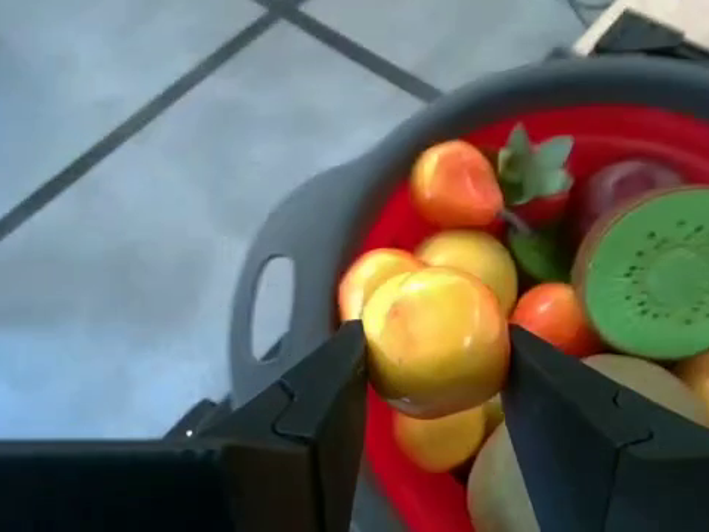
Please work out how wide the yellow-orange round fruit @ (435, 339) is.
2.7 centimeters
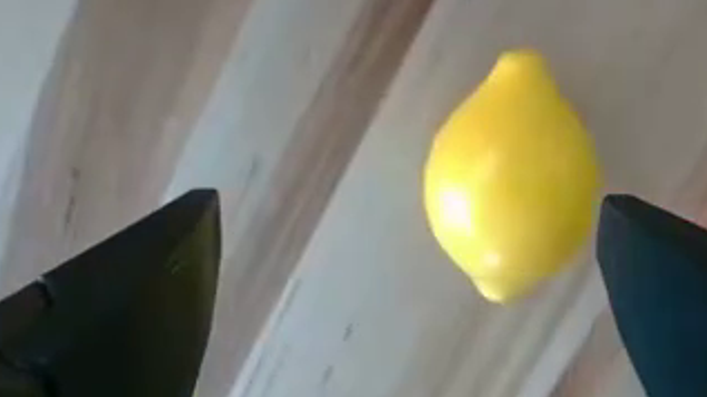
Please work out how wide the smooth yellow toy lemon @ (514, 179) is.
4.6 centimeters
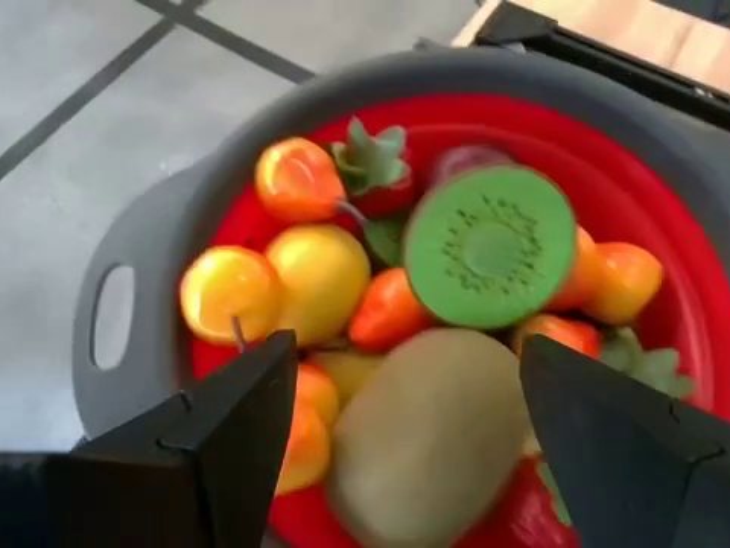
Please work out how wide the half kiwi @ (488, 248) is.
5.1 centimeters
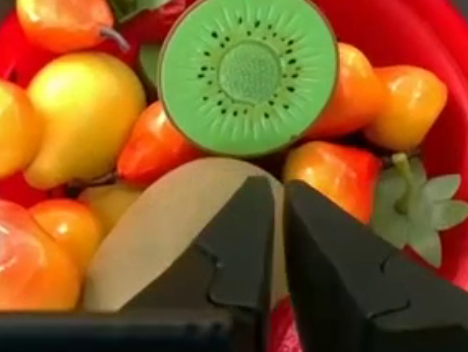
Please work out how wide the fruit @ (191, 132) is.
5.1 centimeters
